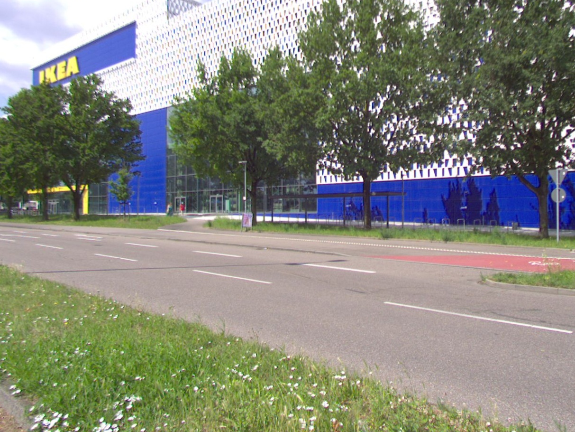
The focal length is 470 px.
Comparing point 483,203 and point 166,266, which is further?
point 483,203

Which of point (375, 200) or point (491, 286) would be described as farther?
point (375, 200)

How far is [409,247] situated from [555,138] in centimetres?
1042

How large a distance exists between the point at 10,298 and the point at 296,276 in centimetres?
599

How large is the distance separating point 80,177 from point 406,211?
115 feet

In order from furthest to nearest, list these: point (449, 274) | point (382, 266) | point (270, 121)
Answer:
point (270, 121) → point (382, 266) → point (449, 274)

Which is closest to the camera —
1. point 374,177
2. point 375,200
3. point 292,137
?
point 374,177

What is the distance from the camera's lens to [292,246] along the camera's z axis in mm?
21732

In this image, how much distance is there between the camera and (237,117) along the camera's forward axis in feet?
110

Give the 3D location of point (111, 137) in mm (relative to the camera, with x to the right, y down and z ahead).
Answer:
(-17945, -7853, 51184)

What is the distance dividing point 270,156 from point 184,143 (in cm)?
926

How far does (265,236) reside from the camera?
29095 mm

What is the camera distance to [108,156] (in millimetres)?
51188

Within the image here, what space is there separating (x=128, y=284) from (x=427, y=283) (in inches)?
248

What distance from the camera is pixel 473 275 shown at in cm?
1230

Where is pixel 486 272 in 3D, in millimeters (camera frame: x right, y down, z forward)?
(5672, 1568, 12997)

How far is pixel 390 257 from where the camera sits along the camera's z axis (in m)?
16.9

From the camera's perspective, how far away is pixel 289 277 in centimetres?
1144

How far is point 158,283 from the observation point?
10047 mm

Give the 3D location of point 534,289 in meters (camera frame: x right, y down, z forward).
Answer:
(5.10, 1.49, 9.28)

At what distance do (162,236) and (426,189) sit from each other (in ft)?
76.3

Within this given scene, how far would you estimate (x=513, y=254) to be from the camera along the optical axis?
55.8ft

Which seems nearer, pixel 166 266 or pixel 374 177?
pixel 166 266
